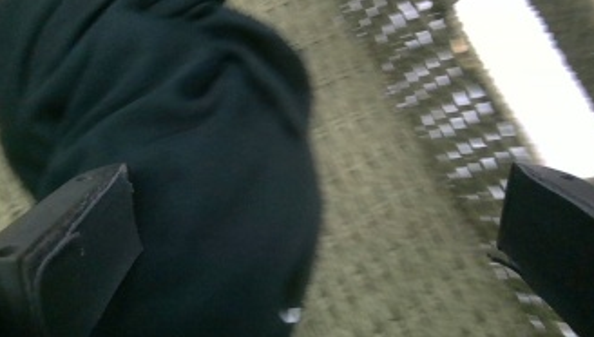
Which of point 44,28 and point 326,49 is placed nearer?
point 44,28

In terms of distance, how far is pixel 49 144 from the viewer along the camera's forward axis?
0.419ft

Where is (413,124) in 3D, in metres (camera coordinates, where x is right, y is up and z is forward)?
(0.062, 0.024, 0.213)

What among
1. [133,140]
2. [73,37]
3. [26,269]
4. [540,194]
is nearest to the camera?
[26,269]

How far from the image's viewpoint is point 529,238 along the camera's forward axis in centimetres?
8.5

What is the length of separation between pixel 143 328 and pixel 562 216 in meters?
0.092

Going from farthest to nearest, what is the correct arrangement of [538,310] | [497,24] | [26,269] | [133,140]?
1. [497,24]
2. [538,310]
3. [133,140]
4. [26,269]

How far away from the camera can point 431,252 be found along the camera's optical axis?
0.202 metres

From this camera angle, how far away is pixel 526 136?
6.33 inches

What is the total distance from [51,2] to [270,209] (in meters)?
0.105

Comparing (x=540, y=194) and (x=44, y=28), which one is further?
(x=44, y=28)

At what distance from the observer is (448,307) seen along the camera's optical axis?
199 mm

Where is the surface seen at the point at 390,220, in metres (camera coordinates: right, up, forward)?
(0.046, -0.026, 0.200)

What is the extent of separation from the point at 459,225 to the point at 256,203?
0.138m

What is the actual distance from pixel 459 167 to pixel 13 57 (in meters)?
0.198

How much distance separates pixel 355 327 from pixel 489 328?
0.235 ft

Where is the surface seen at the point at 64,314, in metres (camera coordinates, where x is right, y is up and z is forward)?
(-0.037, -0.023, 0.061)

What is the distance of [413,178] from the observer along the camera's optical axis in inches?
8.21

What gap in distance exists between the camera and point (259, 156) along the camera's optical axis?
121mm

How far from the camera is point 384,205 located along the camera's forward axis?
0.659 ft

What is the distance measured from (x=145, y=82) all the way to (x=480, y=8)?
23.4 centimetres

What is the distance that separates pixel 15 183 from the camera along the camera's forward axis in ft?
0.532
